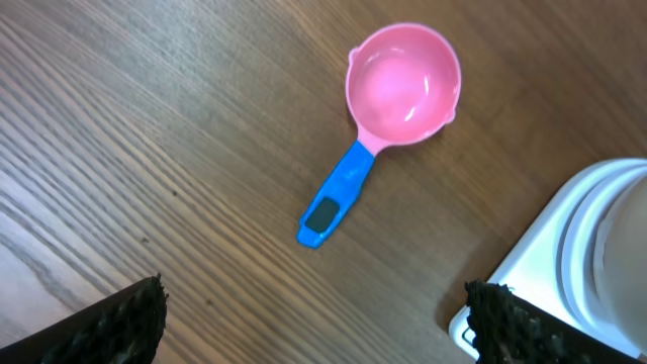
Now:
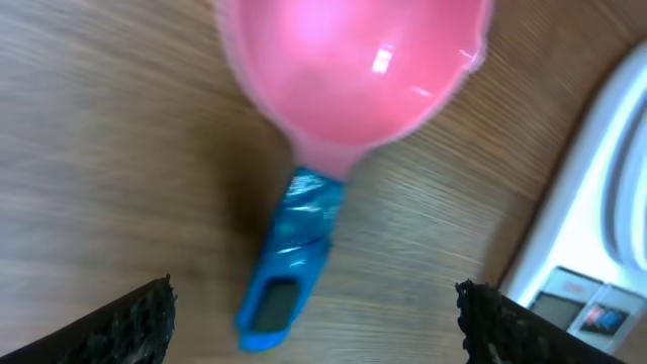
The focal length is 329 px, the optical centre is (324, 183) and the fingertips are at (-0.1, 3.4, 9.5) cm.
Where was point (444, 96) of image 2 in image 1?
[434, 134]
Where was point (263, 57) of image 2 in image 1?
[358, 97]
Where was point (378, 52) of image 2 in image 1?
[412, 112]
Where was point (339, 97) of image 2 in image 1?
[386, 126]
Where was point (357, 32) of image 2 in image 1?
[403, 100]
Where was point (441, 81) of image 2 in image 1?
[435, 128]
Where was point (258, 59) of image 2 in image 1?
[354, 95]
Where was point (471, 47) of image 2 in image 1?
[450, 114]
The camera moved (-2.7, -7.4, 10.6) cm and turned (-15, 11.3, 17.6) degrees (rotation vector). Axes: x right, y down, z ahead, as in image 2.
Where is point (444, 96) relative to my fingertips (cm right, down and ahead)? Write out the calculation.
Same point in image 1: (434, 134)
Lens distortion: small
Without the rotation = (434, 134) rotated by (15, -11.3, -17.6) degrees = (338, 22)
Shift in x = 338 - 444 = -106 px
Pixels from centre = 338 - 324 = 14 px
Depth = (focal length * move right - pixels from centre * move ahead) / shift = (329 * (-2.7) - 14 * 10.6) / (-106) = (-888.3 - 148.4) / (-106) = -1036.7 / (-106) = 9.8 cm
Right of the camera = (x - centre x) * depth / focal length = (444 - 324) * 9.8 / 329 = 3.6 cm
Down from the camera = (y - centre y) * depth / focal length = (96 - 183) * 9.8 / 329 = -2.6 cm
From the fingertips = (right, down, depth) - fingertips = (3.6, -2.6, 9.8) - (-0.1, 3.4, 9.5) = (3.7, -6.0, 0.3) cm
Would the fingertips close on that exact spot? no
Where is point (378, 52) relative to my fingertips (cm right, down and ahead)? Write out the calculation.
Same point in image 1: (412, 112)
Lens distortion: small
Without the rotation = (412, 112) rotated by (15, -11.3, -17.6) degrees = (310, 3)
Shift in x = 310 - 378 = -68 px
Pixels from centre = 310 - 324 = -14 px
Depth = (focal length * move right - pixels from centre * move ahead) / shift = (329 * (-2.7) - (-14) * 10.6) / (-68) = (-888.3 - (-148.4)) / (-68) = -739.9 / (-68) = 10.9 cm
Right of the camera = (x - centre x) * depth / focal length = (378 - 324) * 10.9 / 329 = 1.8 cm
Down from the camera = (y - centre y) * depth / focal length = (52 - 183) * 10.9 / 329 = -4.3 cm
From the fingertips = (right, down, depth) - fingertips = (1.8, -4.3, 10.9) - (-0.1, 3.4, 9.5) = (1.9, -7.7, 1.4) cm
Would the fingertips close on that exact spot? no
